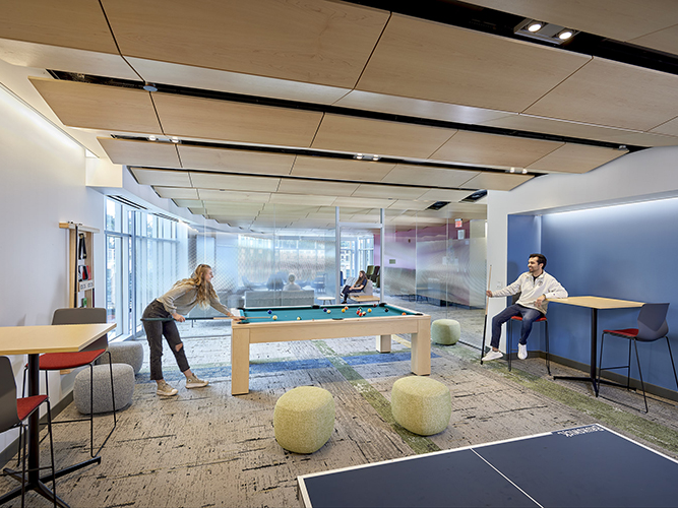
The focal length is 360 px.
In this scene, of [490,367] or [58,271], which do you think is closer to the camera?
[58,271]

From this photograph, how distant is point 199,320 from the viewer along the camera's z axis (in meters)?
7.78

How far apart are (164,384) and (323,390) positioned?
208 cm

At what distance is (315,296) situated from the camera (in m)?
7.52

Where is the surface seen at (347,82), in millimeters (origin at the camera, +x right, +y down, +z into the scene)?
(58, -1191, 2501)

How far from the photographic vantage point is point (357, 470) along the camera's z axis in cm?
151

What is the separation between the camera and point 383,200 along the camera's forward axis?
7.12 metres

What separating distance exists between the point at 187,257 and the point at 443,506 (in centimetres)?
691

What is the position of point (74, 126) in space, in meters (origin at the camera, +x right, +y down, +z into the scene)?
(-2.33, -1.13, 3.21)

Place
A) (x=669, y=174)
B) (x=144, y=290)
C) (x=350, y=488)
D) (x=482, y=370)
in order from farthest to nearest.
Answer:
(x=144, y=290)
(x=482, y=370)
(x=669, y=174)
(x=350, y=488)

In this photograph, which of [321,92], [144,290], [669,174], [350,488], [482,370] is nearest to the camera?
[350,488]

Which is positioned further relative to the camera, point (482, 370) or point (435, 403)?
point (482, 370)

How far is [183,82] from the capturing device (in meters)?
2.60

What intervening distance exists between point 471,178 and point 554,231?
1603 millimetres

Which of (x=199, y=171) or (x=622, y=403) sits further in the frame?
(x=199, y=171)

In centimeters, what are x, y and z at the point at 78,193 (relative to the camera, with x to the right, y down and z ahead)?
(-310, -72, 434)

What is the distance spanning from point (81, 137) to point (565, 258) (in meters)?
6.54

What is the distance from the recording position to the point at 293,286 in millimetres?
7411

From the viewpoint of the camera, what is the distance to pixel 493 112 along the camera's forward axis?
3.00m

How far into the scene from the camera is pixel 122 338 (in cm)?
638

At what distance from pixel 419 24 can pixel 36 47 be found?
2237 millimetres

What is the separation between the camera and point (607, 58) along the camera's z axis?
242 centimetres

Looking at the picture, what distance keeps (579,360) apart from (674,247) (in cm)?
196
